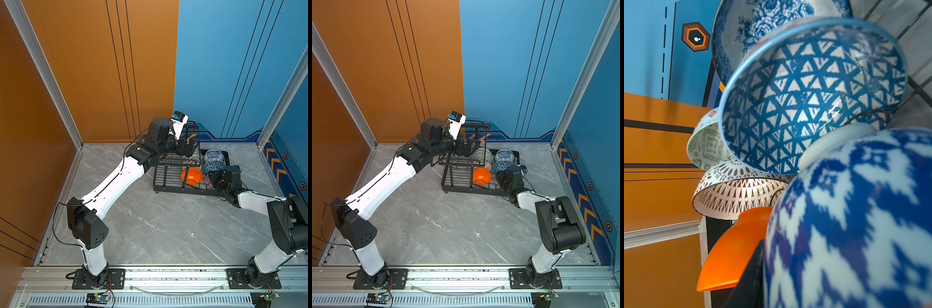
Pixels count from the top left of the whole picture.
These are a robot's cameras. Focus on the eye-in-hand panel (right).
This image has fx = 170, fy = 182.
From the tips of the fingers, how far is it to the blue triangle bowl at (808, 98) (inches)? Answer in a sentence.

The straight-line distance between the gripper tips and the blue triangle bowl at (808, 98) is 4.3 inches.

